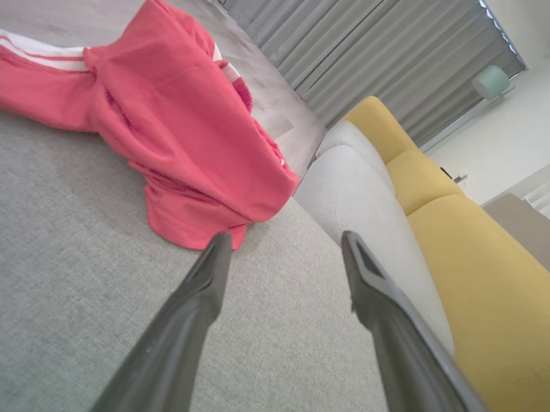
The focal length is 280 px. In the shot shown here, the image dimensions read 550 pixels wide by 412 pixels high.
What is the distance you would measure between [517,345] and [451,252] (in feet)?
1.632

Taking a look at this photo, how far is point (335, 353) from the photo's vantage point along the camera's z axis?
0.258m

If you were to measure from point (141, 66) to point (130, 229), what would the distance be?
0.113m

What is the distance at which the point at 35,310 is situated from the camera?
5.20 inches

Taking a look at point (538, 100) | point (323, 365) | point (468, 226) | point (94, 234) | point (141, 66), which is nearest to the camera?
point (94, 234)

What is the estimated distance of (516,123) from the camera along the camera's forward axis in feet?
7.117

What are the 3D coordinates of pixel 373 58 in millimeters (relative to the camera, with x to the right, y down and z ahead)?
(1116, -1684, 3186)

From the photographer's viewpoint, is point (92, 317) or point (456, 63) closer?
point (92, 317)

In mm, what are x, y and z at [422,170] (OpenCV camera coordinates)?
(1067, -260, 1994)

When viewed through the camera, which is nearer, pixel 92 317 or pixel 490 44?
pixel 92 317

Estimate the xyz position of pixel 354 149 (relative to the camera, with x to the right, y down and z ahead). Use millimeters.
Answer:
(460, -324, 1611)

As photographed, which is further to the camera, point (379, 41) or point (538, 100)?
point (379, 41)

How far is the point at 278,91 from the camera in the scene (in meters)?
2.707

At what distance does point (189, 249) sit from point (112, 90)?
0.122 m

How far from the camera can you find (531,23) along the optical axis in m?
2.688

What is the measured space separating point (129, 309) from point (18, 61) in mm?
191

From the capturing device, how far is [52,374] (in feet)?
0.401

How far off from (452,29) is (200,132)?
12.494 ft

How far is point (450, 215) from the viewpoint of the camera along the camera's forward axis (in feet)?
4.438

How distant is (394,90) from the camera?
3.258 metres

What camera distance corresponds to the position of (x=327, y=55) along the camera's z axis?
10.737ft

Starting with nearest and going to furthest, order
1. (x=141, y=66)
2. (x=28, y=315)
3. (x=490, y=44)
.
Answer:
(x=28, y=315) < (x=141, y=66) < (x=490, y=44)

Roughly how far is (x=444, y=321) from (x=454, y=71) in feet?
10.816
